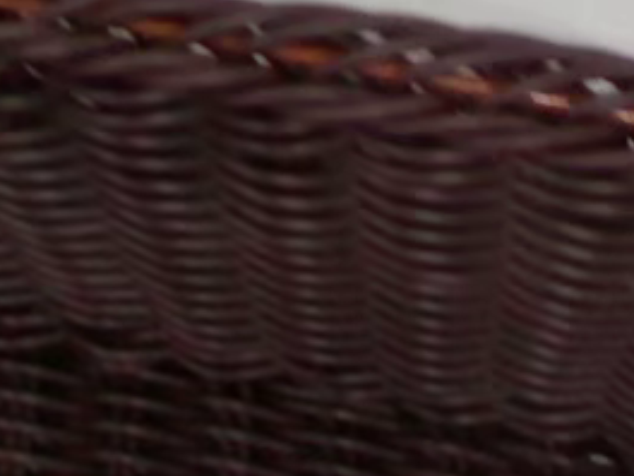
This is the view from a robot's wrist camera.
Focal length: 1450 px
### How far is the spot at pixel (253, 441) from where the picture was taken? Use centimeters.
~27.4 centimeters

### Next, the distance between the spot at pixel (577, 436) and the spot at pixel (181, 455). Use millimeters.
~74 millimeters

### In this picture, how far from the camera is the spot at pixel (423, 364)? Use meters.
~0.255 meters

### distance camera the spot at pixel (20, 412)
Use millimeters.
~280 millimeters

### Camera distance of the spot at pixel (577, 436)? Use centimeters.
~26.2 centimeters

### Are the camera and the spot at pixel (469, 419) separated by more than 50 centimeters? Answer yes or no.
no

